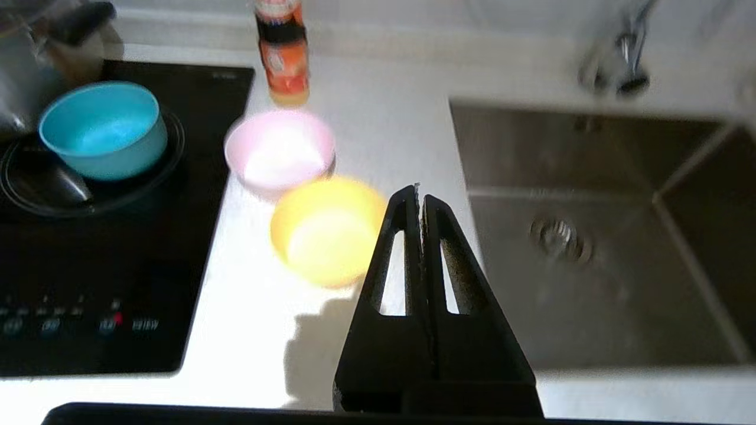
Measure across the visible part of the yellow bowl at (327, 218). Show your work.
Actual size ≈ 11.5 cm
Edge pixels: (308, 280), (340, 177)
Apparent size = √((340 − 308)² + (280 − 177)²) = 108 px
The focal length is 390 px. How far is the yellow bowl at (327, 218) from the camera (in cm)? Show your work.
Distance from the camera = focal length × actual size ÷ apparent size = 390 × 11.5 ÷ 108 = 41.5 cm
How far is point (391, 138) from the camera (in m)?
0.52
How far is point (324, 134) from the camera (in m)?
0.47
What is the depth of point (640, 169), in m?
0.73
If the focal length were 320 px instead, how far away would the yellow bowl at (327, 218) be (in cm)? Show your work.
Distance from the camera = focal length × actual size ÷ apparent size = 320 × 11.5 ÷ 108 = 34.1 cm
